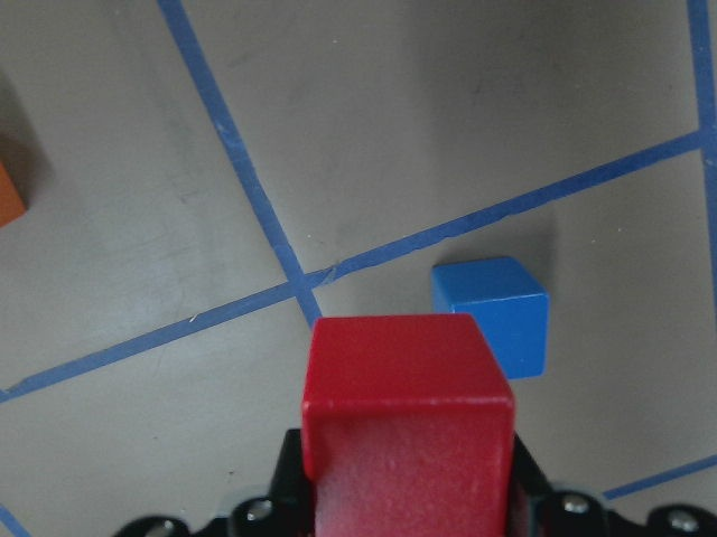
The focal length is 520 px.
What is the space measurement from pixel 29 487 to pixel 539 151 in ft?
1.232

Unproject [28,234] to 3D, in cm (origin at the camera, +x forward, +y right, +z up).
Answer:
(27.2, -17.4, 1.8)

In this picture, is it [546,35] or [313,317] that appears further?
[313,317]

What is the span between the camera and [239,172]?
10.53 inches

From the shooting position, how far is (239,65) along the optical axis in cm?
24.8

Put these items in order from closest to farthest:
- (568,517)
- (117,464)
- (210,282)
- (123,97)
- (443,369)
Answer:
(568,517) < (443,369) < (123,97) < (210,282) < (117,464)

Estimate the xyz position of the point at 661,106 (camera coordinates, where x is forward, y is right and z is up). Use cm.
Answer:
(27.0, 15.6, 8.4)

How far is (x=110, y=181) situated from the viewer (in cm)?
26.4

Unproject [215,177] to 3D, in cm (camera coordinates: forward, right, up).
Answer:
(26.8, -7.4, 4.7)

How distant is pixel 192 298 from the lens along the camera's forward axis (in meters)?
0.293

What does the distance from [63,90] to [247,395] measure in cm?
19.3

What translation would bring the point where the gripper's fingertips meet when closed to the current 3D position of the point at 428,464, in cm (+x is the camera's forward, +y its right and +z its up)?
(-3.8, 0.4, 1.1)

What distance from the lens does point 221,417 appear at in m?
0.325

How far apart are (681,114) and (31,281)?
35.8cm

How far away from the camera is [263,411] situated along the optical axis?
326 millimetres

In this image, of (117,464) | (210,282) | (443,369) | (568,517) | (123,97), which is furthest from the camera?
(117,464)

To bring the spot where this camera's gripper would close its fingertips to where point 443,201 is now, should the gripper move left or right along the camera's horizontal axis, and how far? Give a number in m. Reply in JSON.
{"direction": "right", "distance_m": 0.033}

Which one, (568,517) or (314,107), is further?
(314,107)

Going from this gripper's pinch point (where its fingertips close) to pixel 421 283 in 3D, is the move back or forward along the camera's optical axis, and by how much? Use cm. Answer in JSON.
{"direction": "forward", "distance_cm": 13.9}

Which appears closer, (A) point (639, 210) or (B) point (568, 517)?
(B) point (568, 517)

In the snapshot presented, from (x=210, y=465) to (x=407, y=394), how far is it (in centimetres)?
26.3

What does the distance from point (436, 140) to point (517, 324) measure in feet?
0.335

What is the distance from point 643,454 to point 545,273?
0.168 m

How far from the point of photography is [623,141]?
0.904ft

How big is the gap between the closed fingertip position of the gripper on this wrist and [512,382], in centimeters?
19.1

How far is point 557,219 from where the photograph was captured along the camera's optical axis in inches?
11.42

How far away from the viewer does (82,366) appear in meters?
0.304
